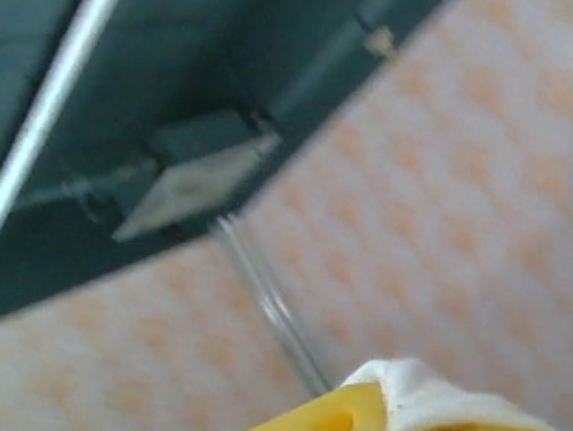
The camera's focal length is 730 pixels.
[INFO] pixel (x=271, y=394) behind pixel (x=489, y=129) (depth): 0.29 m
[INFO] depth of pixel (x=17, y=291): 4.34 m
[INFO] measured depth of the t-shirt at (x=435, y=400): 0.09 m
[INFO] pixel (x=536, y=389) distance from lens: 0.86 m
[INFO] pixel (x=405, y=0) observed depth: 3.56 m
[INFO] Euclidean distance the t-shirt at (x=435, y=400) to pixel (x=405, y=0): 3.69 m
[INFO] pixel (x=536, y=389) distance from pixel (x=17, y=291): 3.91 m
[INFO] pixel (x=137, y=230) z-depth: 4.55 m
